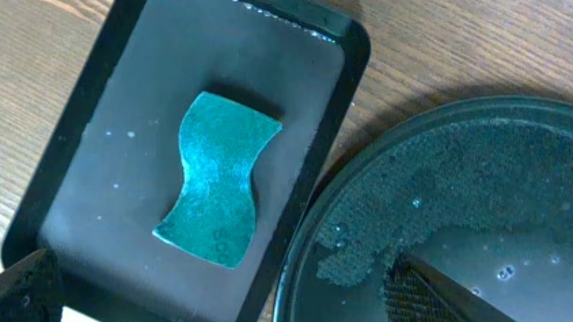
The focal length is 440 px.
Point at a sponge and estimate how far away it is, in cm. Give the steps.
Pixel: (226, 131)
Opposite edges: (197, 256), (236, 104)
Span in pixels = √((236 − 197)² + (256 − 104)²) = 157 px
Real span ≈ 11.4 cm
Depth = focal length × real span ÷ span in pixels = 440 × 11.4 ÷ 157 = 31.9 cm
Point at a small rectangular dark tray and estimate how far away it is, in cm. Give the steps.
Pixel: (208, 30)
Opposite edges: (69, 102), (306, 206)
Span in pixels = √((306 − 69)² + (206 − 102)²) = 259 px
Real span ≈ 19.4 cm
Depth = focal length × real span ÷ span in pixels = 440 × 19.4 ÷ 259 = 33.0 cm
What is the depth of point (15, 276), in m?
0.079
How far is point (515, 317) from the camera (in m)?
0.339
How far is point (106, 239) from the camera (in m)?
0.348
